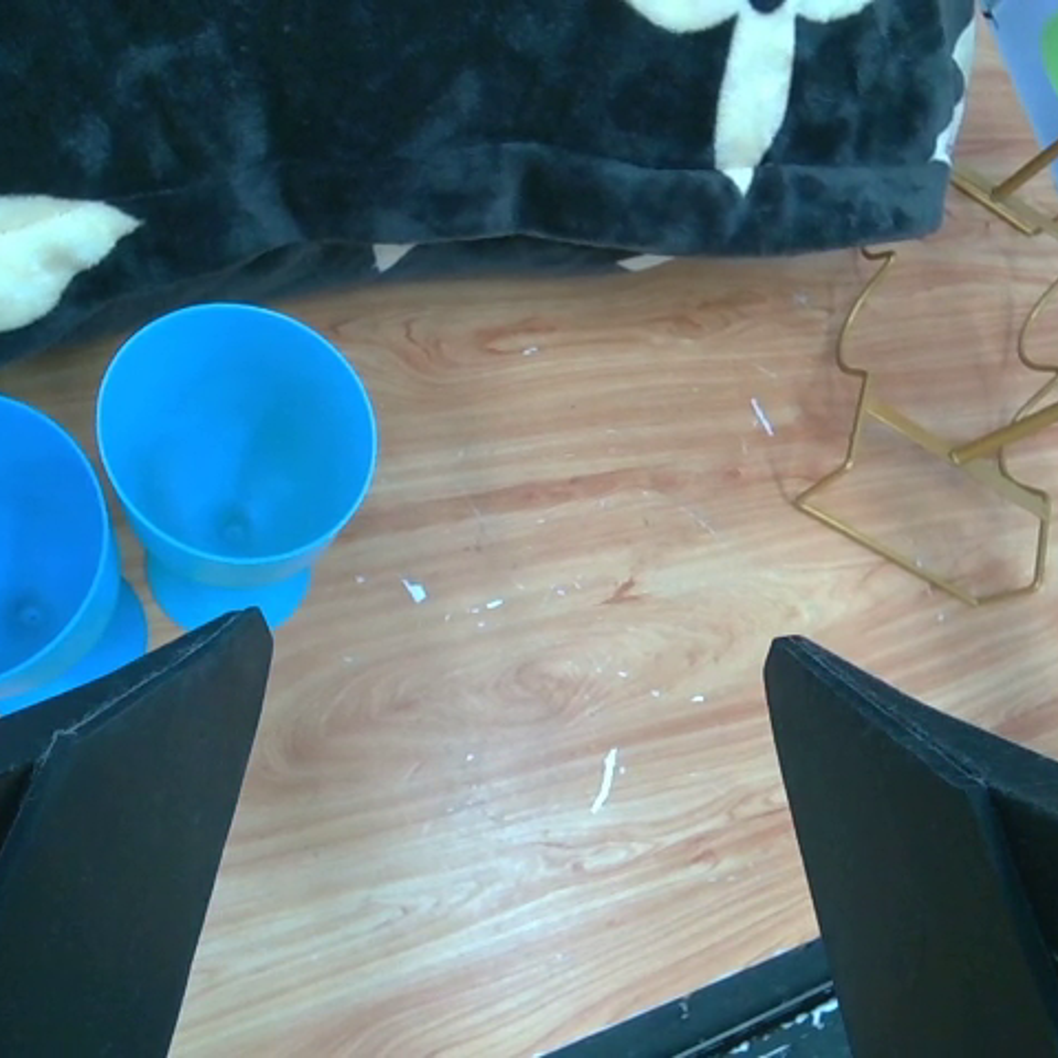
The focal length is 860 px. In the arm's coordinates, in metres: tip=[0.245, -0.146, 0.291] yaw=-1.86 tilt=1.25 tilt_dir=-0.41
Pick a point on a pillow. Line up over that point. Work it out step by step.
Pillow: at (31, 175)
Spot straight below the gripper: (325, 772)
Error right in the picture ≈ -0.131 m
Error up in the picture ≈ 0.169 m
Picture right, in the arm's axes = (cos(yaw), sin(yaw)) = (cos(-1.86), sin(-1.86)) = (-0.285, -0.958)
Picture up, in the arm's axes = (-sin(yaw), cos(yaw)) = (0.958, -0.285)
Move = error right × picture right + error up × picture up = -0.131 × (-0.285, -0.958) + 0.169 × (0.958, -0.285) = (0.199, 0.077) m
Goal = tip + move = (0.245, -0.146) + (0.199, 0.077) = (0.444, -0.069) m
Length of the move = √(0.199² + 0.077²) = 0.213 m
Lined up to begin with (within 0.02 m)? 0.213 ≥ 0.02, so no
